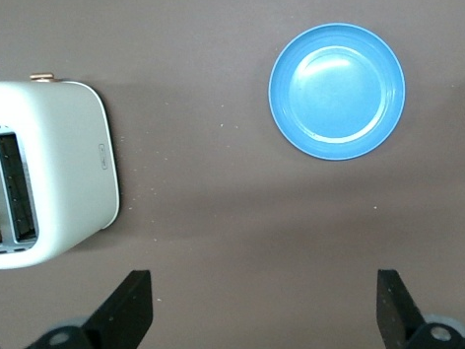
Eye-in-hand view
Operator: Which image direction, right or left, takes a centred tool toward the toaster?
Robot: left
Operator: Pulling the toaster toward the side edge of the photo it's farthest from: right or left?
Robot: right
